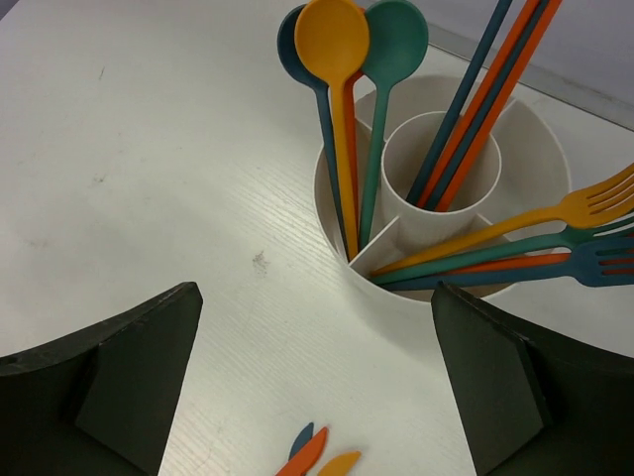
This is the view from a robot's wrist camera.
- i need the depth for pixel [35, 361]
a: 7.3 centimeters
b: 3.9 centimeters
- a
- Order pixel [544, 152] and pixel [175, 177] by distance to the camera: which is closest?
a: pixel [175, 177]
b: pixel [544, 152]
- b
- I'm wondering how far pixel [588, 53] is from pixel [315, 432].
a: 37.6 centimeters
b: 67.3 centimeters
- a
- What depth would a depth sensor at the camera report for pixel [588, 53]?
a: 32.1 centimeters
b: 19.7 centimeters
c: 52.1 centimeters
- a
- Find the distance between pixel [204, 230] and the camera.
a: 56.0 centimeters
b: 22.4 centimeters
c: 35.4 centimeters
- c
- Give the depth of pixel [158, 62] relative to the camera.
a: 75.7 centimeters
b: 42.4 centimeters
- b
